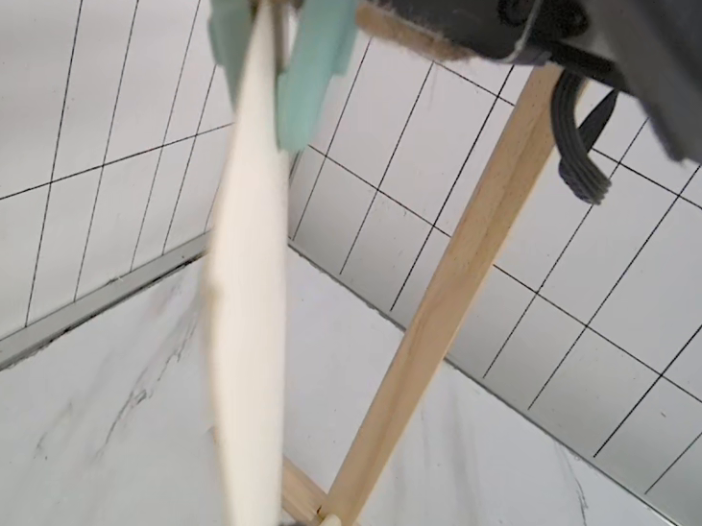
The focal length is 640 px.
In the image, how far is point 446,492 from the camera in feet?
1.98

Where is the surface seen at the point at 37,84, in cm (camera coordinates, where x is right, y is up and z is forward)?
(-21.6, 11.5, 40.9)

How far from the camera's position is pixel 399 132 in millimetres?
752

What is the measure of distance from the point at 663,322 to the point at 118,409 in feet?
1.73

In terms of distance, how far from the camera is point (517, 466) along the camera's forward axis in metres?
0.67

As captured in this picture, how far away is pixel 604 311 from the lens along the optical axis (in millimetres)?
726

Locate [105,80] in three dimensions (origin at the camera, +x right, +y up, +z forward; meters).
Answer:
(-0.189, 0.132, 0.464)

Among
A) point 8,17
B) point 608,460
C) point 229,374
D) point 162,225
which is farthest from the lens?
point 608,460

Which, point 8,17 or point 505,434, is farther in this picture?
point 505,434

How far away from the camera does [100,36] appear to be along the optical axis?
0.43 meters

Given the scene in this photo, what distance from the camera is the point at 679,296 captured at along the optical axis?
689 mm

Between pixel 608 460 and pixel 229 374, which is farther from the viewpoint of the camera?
pixel 608 460

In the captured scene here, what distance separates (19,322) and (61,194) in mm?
119

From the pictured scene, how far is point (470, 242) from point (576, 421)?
18.93 inches

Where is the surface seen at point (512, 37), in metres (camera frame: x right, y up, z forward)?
(0.031, 0.042, 0.130)

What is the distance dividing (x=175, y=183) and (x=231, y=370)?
0.60 meters

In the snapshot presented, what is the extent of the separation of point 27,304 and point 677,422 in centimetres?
64.6

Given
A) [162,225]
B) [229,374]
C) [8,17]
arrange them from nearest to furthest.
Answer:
[229,374] < [8,17] < [162,225]

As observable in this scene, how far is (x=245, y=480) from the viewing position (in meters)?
0.07

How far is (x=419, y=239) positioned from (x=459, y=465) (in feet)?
0.82

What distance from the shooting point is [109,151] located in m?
0.52

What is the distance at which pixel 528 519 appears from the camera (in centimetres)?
62.4
